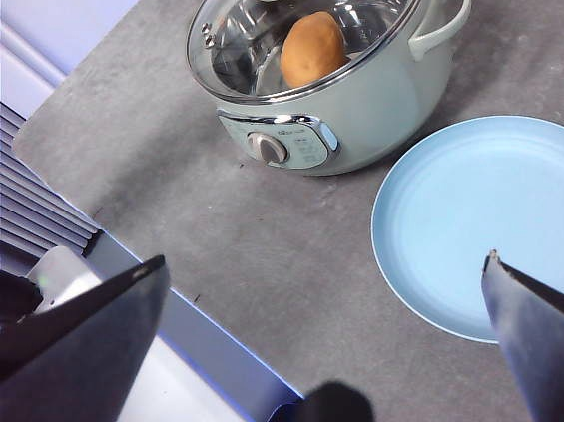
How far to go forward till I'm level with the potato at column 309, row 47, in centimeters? 33.6
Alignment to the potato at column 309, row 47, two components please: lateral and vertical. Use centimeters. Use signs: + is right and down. -1.6, -3.6
